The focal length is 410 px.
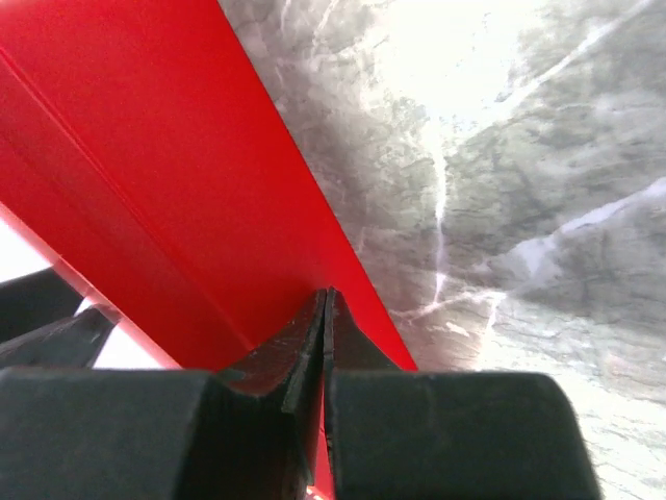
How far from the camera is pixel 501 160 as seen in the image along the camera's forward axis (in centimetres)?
9.1

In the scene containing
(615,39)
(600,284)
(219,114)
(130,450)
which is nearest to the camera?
(130,450)

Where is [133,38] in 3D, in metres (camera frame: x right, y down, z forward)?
(-0.051, -0.052, 0.100)

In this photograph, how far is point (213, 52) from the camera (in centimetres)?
11.4

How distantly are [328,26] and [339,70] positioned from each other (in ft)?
0.034

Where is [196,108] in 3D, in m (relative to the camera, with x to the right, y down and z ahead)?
(-0.040, -0.038, 0.112)

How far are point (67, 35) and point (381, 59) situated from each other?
2.76 inches

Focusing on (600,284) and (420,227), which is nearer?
(600,284)

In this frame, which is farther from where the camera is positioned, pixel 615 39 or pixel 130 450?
pixel 615 39

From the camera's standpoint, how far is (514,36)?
0.072 meters

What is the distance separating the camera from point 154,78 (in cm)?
10.3

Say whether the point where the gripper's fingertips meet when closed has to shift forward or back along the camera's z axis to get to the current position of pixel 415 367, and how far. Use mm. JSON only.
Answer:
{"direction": "forward", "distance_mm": 50}

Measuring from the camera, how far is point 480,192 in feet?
0.330

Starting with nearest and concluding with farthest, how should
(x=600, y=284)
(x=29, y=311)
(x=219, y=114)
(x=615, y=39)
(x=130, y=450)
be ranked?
(x=130, y=450)
(x=615, y=39)
(x=600, y=284)
(x=219, y=114)
(x=29, y=311)

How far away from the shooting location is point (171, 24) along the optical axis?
4.15 inches

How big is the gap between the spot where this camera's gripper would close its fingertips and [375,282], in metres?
0.029

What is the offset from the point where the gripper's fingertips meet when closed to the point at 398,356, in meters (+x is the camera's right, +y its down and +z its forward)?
(0.032, 0.032, 0.040)

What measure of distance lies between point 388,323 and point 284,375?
0.113 meters

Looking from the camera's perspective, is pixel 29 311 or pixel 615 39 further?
pixel 29 311

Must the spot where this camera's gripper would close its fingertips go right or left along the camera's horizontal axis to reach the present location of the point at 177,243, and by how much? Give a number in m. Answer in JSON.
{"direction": "left", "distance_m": 0.039}

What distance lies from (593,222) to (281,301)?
93 millimetres

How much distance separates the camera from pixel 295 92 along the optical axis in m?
0.120

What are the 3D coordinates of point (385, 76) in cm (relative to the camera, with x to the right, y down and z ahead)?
(1.0, -4.0, 9.5)

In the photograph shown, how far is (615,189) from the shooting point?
0.256ft

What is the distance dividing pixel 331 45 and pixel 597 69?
59 mm

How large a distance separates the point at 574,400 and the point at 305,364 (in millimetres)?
103

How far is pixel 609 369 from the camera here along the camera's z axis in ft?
0.373
